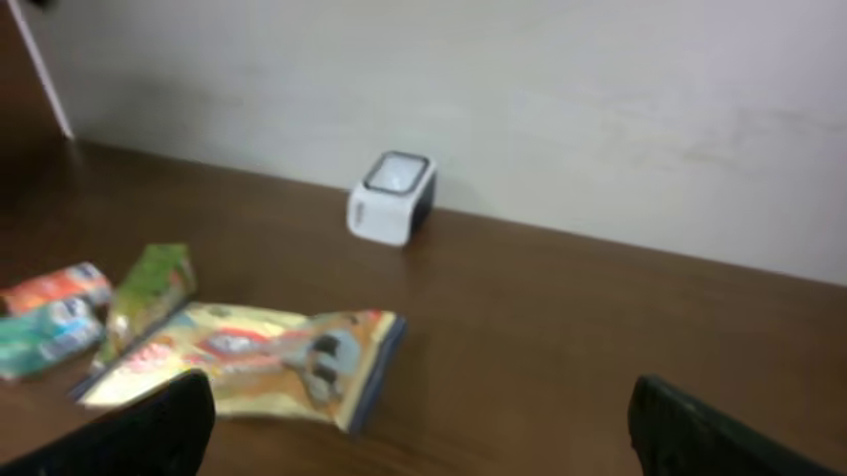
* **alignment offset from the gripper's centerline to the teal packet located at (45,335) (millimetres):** left 327 and down 160
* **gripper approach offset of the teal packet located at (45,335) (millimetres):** 226
